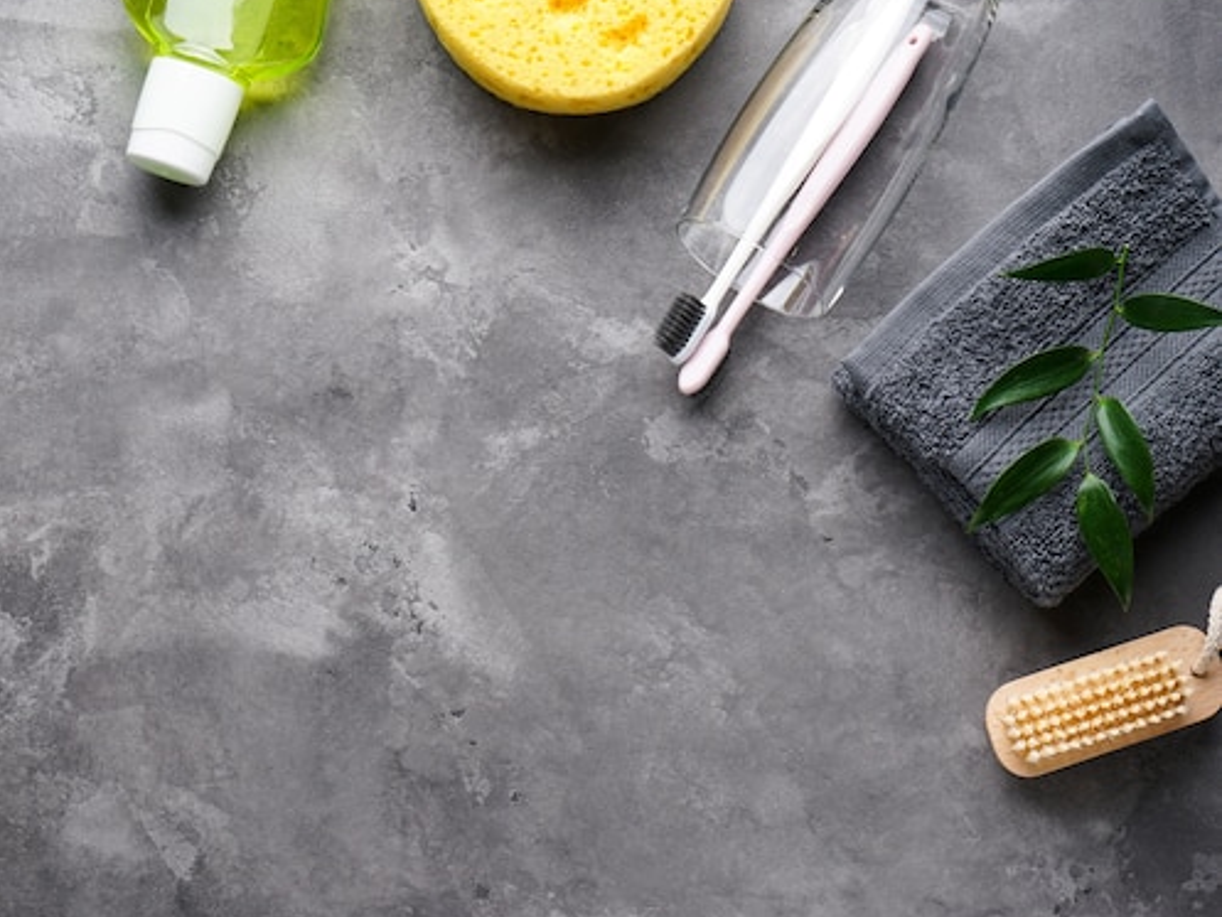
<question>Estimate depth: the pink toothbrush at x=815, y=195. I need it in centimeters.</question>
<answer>I'd estimate 93.2 centimeters.</answer>
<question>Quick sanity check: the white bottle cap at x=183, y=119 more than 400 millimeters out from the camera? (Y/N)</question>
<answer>Y</answer>
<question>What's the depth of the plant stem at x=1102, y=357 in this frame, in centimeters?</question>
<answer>That's 93.6 centimeters.</answer>
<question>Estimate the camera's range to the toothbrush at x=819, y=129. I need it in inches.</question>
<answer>36.7 inches or so.</answer>
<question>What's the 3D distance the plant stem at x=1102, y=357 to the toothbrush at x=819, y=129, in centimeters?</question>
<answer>Looks like 13.7 centimeters.</answer>
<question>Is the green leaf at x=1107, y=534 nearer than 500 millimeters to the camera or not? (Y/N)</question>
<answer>N</answer>
